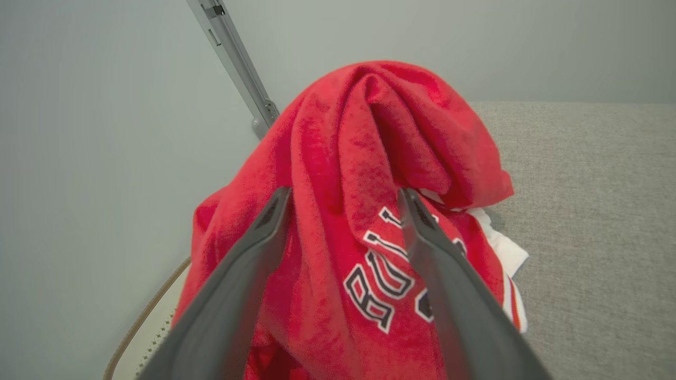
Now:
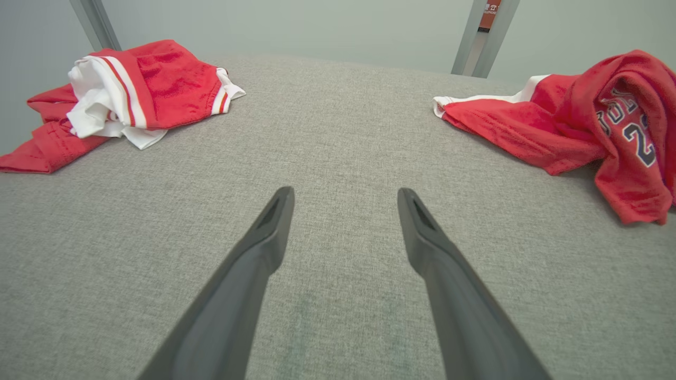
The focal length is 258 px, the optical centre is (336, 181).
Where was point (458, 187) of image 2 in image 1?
out of view
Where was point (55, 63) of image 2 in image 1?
[224, 134]
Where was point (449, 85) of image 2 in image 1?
out of view
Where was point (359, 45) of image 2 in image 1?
[586, 57]
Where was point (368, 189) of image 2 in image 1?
out of view
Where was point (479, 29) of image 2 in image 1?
out of view
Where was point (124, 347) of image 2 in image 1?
out of view
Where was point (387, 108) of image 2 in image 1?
out of view
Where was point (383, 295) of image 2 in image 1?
out of view
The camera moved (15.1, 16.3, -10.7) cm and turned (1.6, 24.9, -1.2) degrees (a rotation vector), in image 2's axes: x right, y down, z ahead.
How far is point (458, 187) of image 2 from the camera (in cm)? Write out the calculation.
In image 1: out of view, so can't triangulate
Depth by eye ~ 20.3 cm
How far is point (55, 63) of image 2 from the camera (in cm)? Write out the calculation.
In image 1: (224, 134)
Lens distortion: too large to triangulate
Depth by eye ~ 53.6 cm
